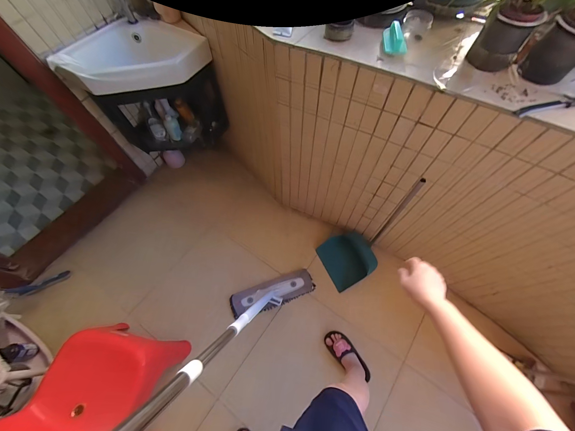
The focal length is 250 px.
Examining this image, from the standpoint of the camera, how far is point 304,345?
1.15 metres

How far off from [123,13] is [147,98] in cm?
35.2

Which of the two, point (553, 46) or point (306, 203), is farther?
point (306, 203)

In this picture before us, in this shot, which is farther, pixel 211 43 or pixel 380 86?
pixel 211 43

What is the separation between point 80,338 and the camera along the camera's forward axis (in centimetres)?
96.2

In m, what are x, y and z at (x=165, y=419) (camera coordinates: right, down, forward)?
(-0.498, 0.837, 1.011)

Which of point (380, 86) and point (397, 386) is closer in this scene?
point (380, 86)

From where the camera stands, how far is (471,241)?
0.93 metres

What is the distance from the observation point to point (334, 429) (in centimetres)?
48.1

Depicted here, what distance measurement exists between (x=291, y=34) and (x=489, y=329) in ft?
4.76

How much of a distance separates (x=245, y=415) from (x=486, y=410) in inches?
40.54

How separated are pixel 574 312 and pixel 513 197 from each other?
517 millimetres

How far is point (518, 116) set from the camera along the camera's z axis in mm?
548

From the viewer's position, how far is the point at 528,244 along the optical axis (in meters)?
0.79

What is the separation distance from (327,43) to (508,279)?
104.5 cm

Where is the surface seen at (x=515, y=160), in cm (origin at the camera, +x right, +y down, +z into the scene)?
(58.2, -14.1, 63.1)

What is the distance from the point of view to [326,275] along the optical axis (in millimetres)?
1255

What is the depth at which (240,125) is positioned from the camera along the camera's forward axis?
126.8 centimetres

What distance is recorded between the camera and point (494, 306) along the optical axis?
1.06 meters

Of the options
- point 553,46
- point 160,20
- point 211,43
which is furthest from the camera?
point 160,20

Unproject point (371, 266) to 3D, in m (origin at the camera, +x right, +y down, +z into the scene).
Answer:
(0.410, 0.246, 1.201)

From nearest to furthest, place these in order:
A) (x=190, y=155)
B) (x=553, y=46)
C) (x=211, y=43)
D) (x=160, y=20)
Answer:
1. (x=553, y=46)
2. (x=211, y=43)
3. (x=160, y=20)
4. (x=190, y=155)

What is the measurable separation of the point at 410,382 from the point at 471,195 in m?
0.82
